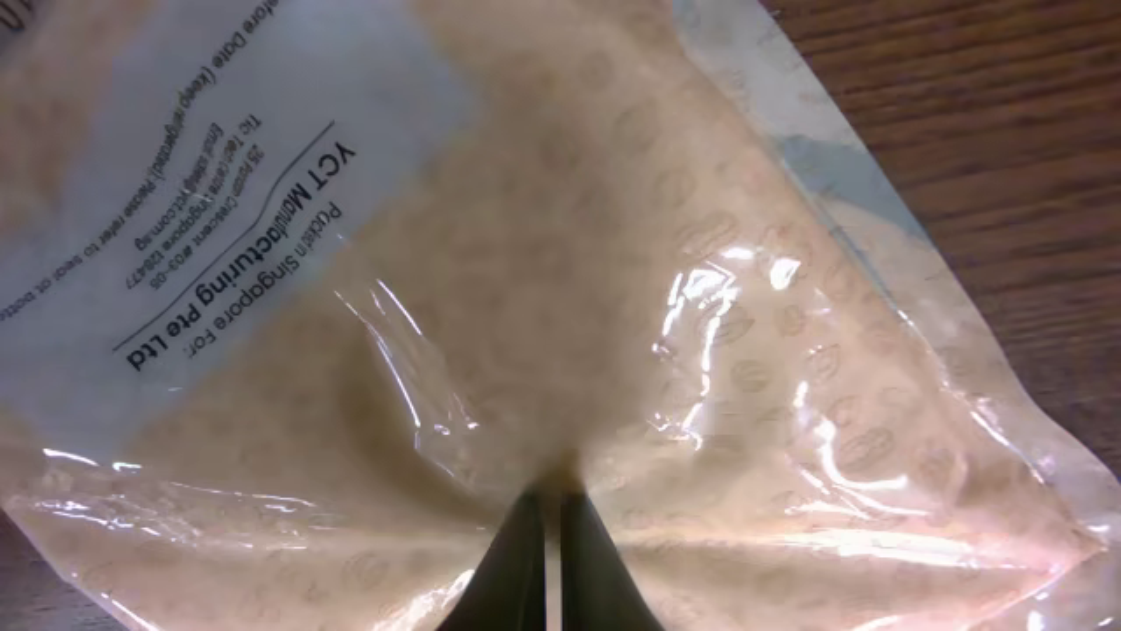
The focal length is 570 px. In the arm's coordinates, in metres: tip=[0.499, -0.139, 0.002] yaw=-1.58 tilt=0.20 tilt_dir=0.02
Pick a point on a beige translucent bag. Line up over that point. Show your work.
Beige translucent bag: at (531, 272)
Spot straight below the gripper: (554, 501)
Gap right in the image ≈ -0.004 m
Gap up in the image ≈ 0.041 m
Image right, in the arm's axes = (cos(yaw), sin(yaw)) = (cos(-1.58), sin(-1.58)) = (-0.009, -1.000)
Image up, in the arm's axes = (-sin(yaw), cos(yaw)) = (1.000, -0.009)
Move = gap right × image right + gap up × image up = -0.004 × (-0.009, -1.000) + 0.041 × (1.000, -0.009) = (0.041, 0.004) m
New position = tip + move = (0.499, -0.139) + (0.041, 0.004) = (0.540, -0.135) m
Distance to move = √(0.041² + 0.004²) = 0.041 m
Lined up before the move (within 0.02 m)? 0.041 ≥ 0.02, so no
